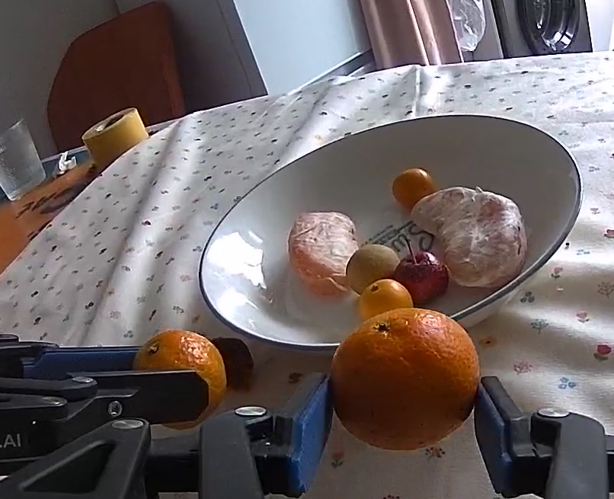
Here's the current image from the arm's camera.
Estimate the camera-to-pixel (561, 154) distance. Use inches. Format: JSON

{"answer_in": 10.7}

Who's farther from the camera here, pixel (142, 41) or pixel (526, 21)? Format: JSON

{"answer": "pixel (526, 21)"}

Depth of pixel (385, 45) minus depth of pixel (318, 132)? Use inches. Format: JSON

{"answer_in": 31.6}

